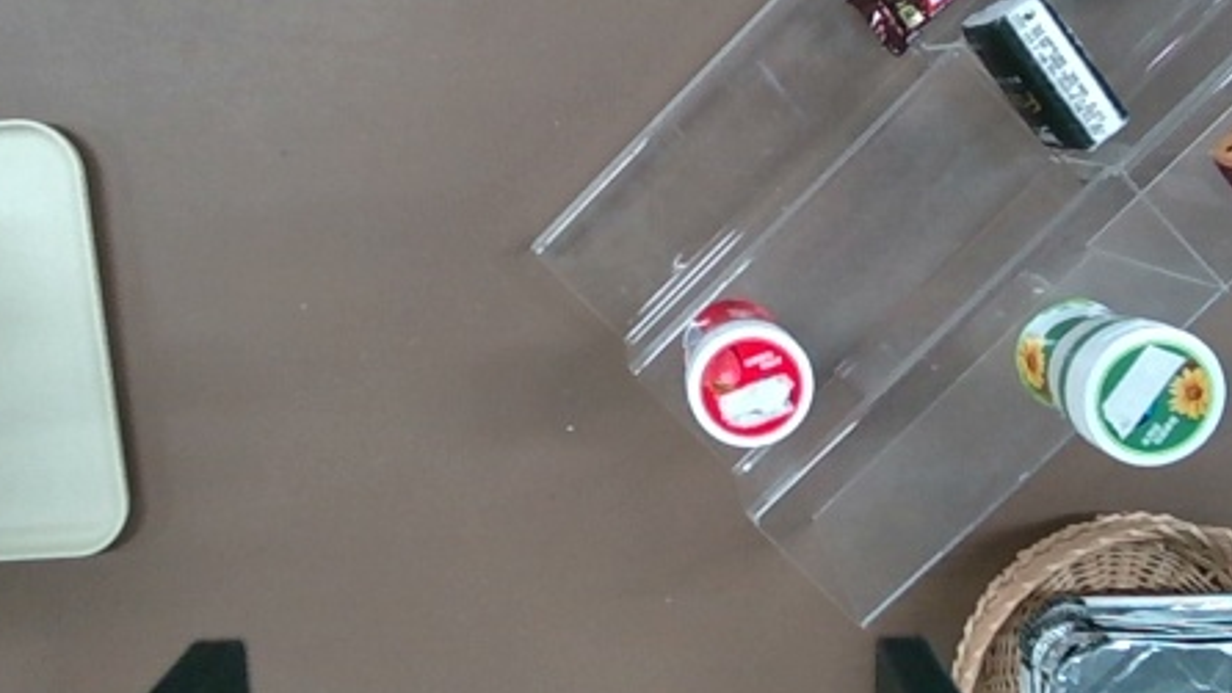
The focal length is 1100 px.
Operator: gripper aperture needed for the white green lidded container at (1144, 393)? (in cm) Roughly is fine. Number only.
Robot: 5
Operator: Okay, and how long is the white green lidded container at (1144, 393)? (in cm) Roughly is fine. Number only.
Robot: 9
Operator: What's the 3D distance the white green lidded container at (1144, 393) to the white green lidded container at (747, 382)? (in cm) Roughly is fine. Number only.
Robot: 14
